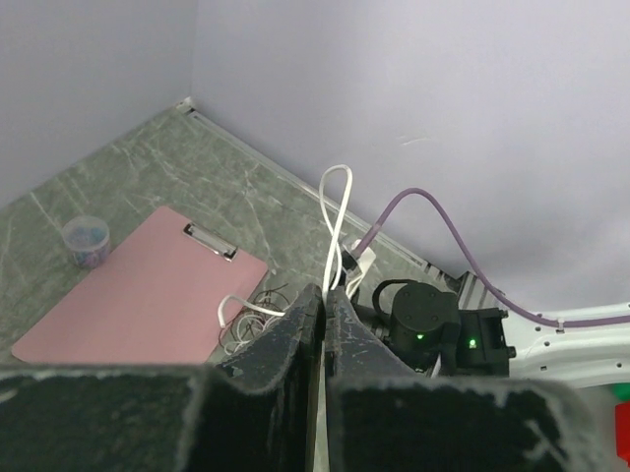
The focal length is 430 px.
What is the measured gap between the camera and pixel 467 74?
63.2 centimetres

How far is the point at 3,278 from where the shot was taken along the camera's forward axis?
2.028 ft

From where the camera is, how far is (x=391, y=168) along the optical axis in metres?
0.809

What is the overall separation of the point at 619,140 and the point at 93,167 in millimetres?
848

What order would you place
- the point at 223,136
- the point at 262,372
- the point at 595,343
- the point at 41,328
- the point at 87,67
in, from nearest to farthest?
the point at 262,372, the point at 595,343, the point at 41,328, the point at 87,67, the point at 223,136

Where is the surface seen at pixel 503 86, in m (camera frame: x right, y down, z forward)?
(0.283, -0.225, 0.617)

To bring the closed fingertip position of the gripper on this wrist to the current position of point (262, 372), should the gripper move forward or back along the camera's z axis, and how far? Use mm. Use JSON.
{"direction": "back", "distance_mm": 76}

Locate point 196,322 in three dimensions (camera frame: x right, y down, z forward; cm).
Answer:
(-17.9, 13.1, 65.8)

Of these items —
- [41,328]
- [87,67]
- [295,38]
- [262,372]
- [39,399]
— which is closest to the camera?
[39,399]

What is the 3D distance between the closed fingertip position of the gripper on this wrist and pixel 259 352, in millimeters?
66

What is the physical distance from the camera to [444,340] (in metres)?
0.435

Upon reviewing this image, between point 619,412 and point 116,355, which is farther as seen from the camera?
point 619,412

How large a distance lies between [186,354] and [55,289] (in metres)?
0.208

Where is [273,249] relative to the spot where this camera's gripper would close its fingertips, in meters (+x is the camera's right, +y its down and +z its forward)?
(-0.078, 0.006, 0.625)

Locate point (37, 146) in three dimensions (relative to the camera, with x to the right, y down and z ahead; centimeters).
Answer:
(-41.9, -13.6, 66.9)

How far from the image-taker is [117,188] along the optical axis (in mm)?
754

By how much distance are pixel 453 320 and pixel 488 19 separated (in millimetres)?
429

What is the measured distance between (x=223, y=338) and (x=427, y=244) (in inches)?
18.22

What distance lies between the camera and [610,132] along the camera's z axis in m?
0.584

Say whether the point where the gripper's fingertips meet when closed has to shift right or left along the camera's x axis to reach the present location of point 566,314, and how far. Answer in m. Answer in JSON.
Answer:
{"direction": "right", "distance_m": 0.276}

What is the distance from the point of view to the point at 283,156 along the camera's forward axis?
0.923 meters

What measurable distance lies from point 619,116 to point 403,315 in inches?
17.54

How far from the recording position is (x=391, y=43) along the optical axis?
0.660m

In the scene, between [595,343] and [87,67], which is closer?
[595,343]

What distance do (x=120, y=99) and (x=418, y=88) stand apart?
516mm

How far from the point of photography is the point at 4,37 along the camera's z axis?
53.0 centimetres

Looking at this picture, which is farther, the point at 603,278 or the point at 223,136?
the point at 223,136
